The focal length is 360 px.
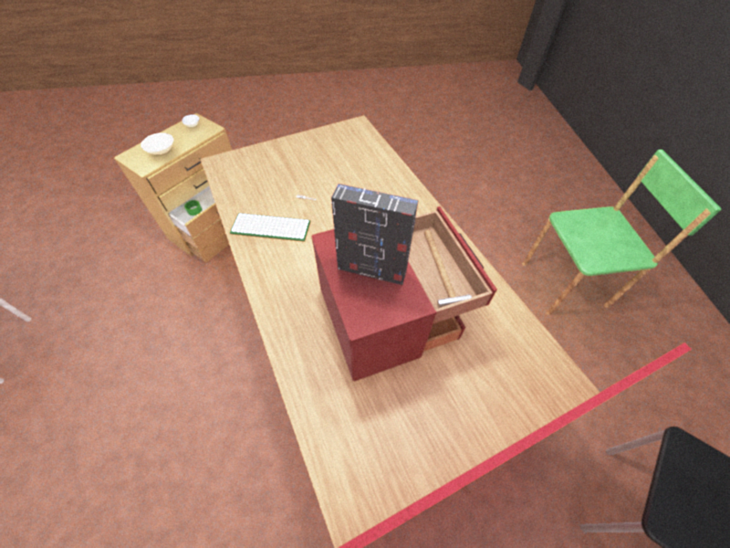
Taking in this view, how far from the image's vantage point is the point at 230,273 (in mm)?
2384

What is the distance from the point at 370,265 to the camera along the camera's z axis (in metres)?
1.088

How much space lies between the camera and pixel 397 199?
905 mm

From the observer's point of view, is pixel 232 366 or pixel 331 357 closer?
pixel 331 357

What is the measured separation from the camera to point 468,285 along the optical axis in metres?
1.252

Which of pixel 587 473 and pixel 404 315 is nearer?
pixel 404 315

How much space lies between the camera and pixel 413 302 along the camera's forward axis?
108.6 centimetres

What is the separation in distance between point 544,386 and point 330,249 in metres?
0.893

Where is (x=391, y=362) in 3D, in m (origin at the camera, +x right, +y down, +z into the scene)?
(0.094, 0.309, 1.269)

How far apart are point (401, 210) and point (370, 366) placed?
0.589 meters

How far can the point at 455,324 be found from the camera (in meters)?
1.327

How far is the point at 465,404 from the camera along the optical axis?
1.247 meters

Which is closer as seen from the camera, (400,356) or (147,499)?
(400,356)

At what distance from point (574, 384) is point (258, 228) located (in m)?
1.437

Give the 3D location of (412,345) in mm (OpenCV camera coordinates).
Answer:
(161, 240, 1215)

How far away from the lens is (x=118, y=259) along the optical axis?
244.6cm

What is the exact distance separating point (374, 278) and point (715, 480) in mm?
1441
